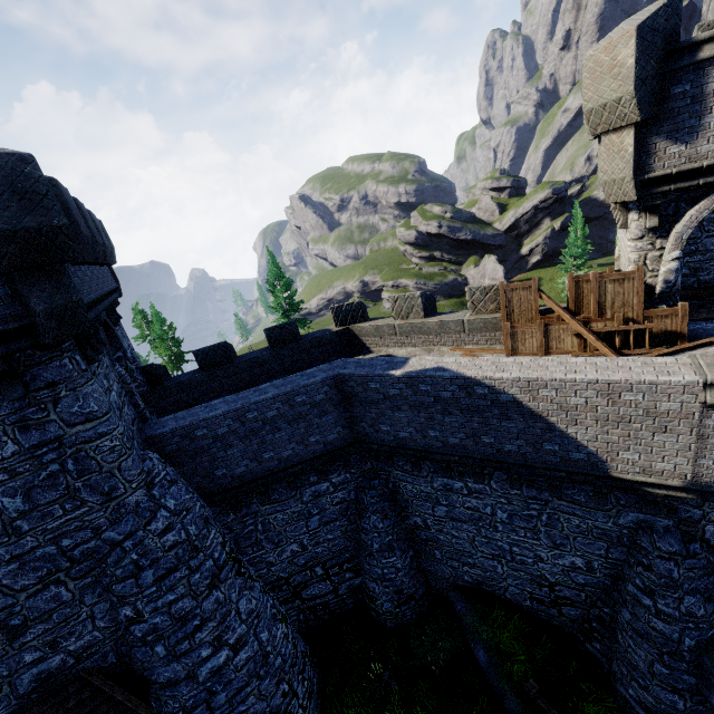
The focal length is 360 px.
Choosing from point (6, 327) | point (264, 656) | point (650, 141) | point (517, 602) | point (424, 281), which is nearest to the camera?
point (6, 327)

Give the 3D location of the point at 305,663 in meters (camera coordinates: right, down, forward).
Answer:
(-1.78, 10.49, 12.23)

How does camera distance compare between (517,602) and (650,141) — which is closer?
(650,141)

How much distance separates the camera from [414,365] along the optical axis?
33.0 ft

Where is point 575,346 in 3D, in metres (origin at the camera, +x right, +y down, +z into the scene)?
(6.42, -0.31, 10.51)

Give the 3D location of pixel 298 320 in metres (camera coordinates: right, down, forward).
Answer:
(-7.48, -4.63, 45.59)

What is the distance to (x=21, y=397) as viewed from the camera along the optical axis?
268 inches

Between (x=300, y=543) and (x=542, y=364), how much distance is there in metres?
10.6

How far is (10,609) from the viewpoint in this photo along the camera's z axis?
7621 mm

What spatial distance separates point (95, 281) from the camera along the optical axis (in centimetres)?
1045

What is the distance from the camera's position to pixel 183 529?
8.92m

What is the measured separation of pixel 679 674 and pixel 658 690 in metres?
0.83

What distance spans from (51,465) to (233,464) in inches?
180

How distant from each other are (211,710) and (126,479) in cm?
691

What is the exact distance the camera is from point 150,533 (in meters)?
8.48

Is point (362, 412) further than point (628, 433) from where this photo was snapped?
Yes

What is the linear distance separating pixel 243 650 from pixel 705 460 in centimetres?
1202

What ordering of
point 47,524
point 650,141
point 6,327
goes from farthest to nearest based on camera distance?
1. point 650,141
2. point 47,524
3. point 6,327

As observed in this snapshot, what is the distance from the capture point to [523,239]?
6231cm

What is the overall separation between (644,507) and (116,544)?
40.9 feet

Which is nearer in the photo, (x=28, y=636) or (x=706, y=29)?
(x=28, y=636)

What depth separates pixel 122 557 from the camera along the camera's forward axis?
8250 millimetres

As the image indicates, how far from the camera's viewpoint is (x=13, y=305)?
246 inches
